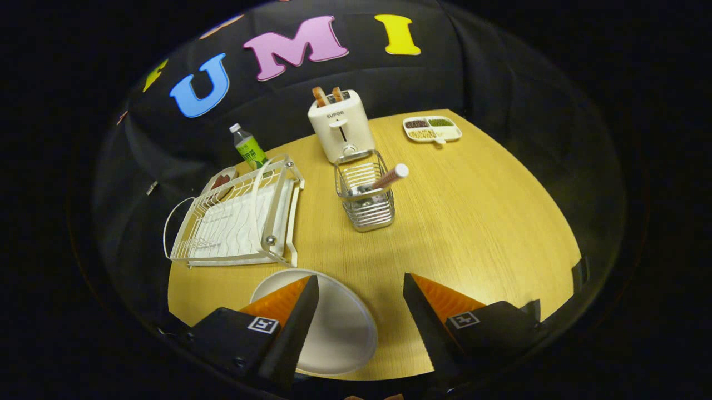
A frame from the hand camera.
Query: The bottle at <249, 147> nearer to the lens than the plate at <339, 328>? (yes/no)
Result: No
